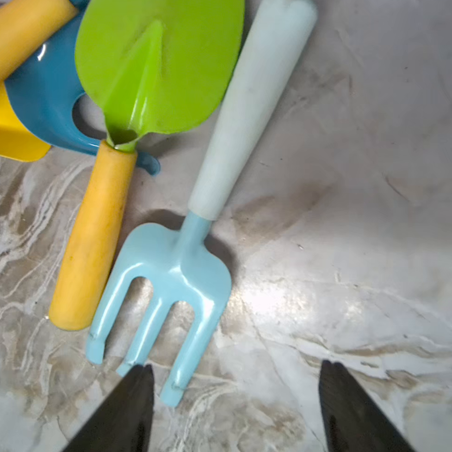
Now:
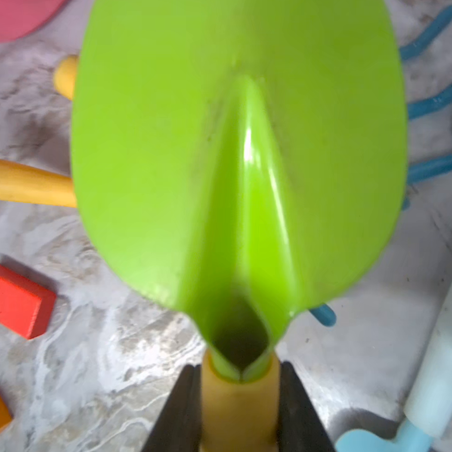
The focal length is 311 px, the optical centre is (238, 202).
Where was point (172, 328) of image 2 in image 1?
[16, 208]
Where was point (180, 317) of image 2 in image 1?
[21, 194]
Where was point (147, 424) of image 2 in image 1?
[19, 305]
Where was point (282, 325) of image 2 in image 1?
moved
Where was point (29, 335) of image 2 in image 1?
out of view
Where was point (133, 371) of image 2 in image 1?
out of view
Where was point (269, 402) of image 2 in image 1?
moved
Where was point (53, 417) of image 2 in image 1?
out of view
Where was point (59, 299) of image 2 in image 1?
out of view
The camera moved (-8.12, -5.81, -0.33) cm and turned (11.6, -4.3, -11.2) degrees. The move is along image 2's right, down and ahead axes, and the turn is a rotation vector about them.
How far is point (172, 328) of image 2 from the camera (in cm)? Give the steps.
In image 1: (16, 208)
Lens distortion: small, but non-square pixels can throw off triangulation
Depth: about 20.1 cm
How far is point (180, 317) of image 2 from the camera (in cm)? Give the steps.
In image 1: (21, 194)
Lens distortion: small, but non-square pixels can throw off triangulation
Depth: about 20.0 cm
